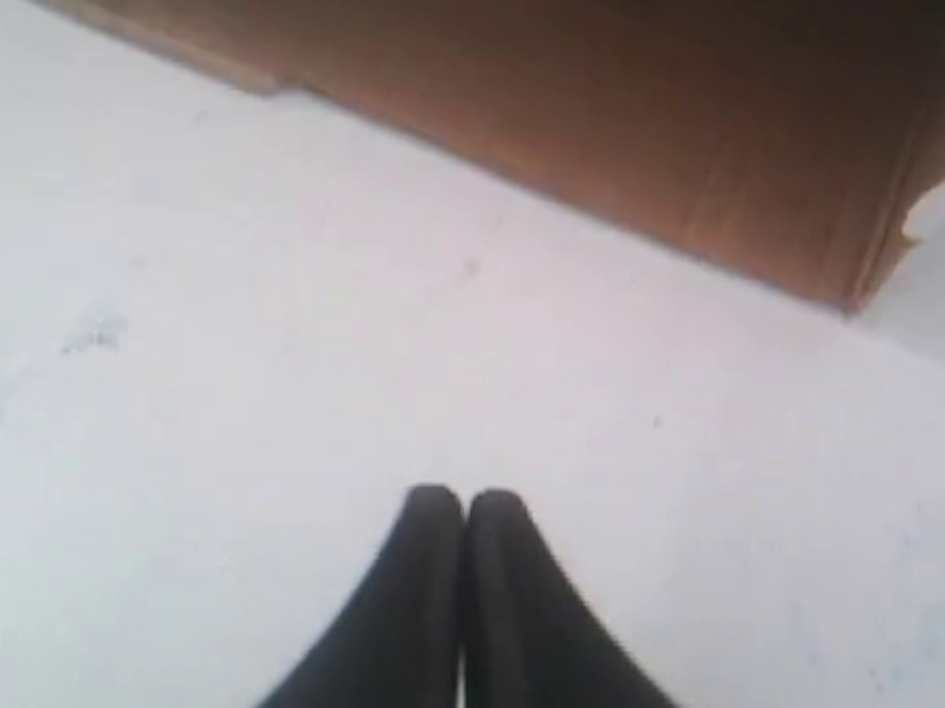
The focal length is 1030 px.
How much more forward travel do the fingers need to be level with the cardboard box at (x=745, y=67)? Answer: 111 mm
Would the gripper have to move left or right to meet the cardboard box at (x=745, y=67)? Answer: right
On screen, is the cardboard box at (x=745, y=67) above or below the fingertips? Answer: above
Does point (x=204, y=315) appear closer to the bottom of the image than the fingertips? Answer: no
